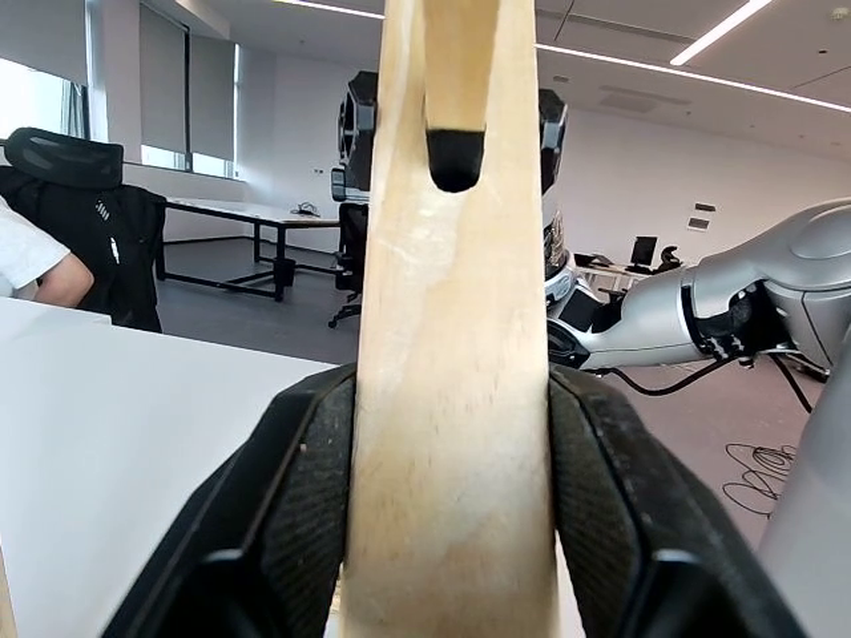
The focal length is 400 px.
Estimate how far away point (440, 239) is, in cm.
8.9
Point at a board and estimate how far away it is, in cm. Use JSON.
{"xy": [450, 557], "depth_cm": 7.5}
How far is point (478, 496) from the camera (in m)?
0.077
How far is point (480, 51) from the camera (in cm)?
7.1
